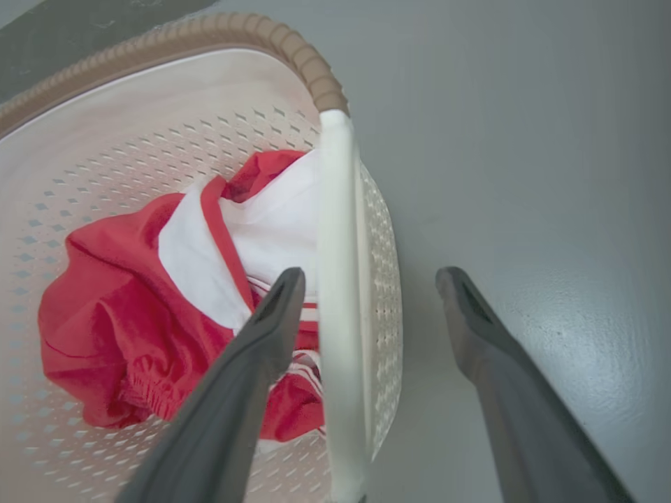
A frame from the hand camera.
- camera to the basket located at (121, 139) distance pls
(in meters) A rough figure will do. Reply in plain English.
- Measured from the camera, the basket located at (121, 139) is 0.21 m away.
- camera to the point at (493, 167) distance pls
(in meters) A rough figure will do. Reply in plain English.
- Measured from the camera, the point at (493, 167) is 0.24 m away.
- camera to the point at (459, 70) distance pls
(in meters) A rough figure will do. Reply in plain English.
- Measured from the camera, the point at (459, 70) is 0.25 m away.
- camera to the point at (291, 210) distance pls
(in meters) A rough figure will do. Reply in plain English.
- Measured from the camera, the point at (291, 210) is 0.21 m away.
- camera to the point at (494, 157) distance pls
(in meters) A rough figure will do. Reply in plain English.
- Measured from the camera, the point at (494, 157) is 0.24 m away.
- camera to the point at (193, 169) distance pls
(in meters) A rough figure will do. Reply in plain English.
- Measured from the camera, the point at (193, 169) is 0.24 m away.
